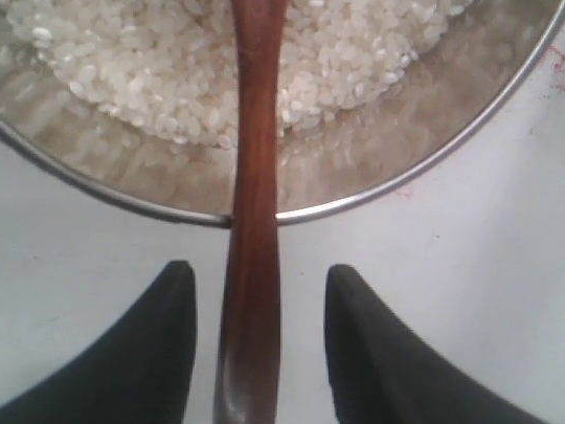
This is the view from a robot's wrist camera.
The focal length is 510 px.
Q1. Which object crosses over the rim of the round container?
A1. A reddish-brown rod-like handle

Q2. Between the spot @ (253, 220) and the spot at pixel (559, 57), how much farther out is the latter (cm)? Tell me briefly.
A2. By about 10.7 centimeters.

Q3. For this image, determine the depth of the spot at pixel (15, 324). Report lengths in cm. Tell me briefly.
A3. Looks like 19.0 centimeters.

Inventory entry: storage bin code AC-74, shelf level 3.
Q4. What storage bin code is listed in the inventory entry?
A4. AC-74

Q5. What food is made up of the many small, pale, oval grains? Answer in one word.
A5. Rice

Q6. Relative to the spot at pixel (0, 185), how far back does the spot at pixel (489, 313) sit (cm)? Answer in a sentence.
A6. It's 11.2 centimeters farther away.

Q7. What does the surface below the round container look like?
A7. A plain whitish surface

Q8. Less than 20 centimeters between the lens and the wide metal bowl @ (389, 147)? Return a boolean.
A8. true

